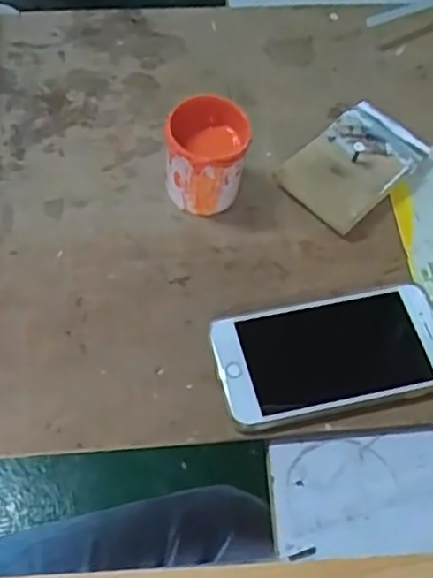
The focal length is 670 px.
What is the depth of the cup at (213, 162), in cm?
48.9
